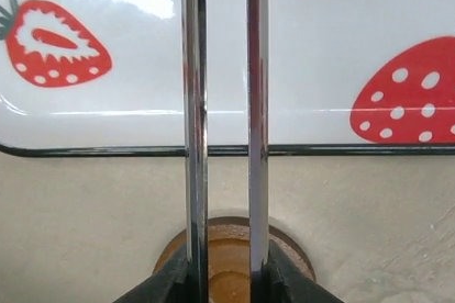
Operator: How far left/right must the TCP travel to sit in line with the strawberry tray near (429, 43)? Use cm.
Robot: right by 10.4
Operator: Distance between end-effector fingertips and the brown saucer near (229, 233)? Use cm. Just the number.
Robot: 11.4
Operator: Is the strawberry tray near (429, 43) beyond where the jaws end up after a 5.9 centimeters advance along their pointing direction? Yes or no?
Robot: yes
